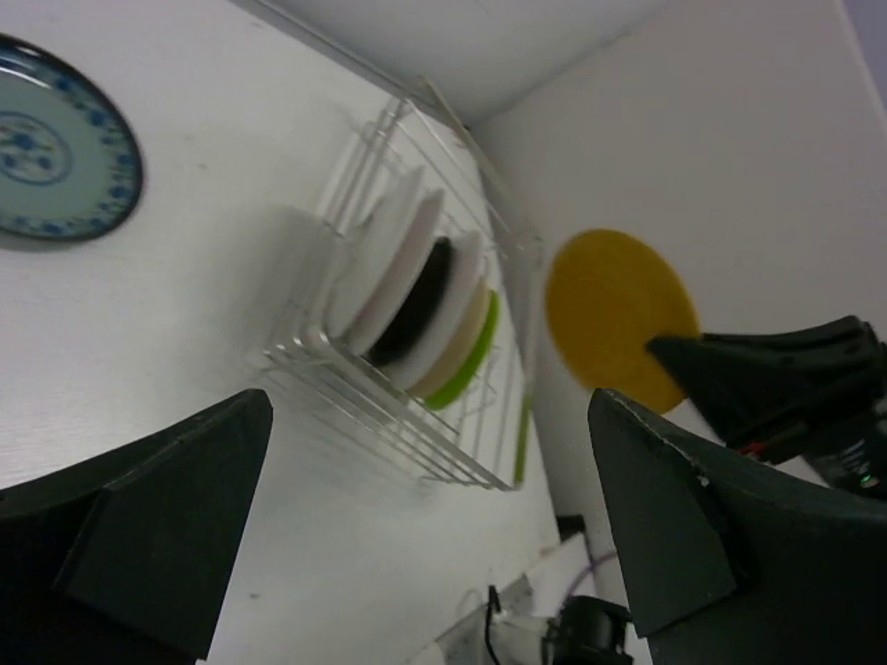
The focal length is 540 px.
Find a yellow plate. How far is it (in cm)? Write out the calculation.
Pixel: (614, 297)
Edges: (547, 290), (676, 335)
Apparent size = √((676 − 547)² + (335 − 290)²) = 137 px
Physical size ≈ 9.4 cm
Distance = focal length × physical size ÷ apparent size = 540 × 9.4 ÷ 137 = 37.1 cm
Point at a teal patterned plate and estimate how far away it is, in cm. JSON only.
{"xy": [72, 169], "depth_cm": 37.9}
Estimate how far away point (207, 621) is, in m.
0.111
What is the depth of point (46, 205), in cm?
36.1
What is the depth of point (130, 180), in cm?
40.6
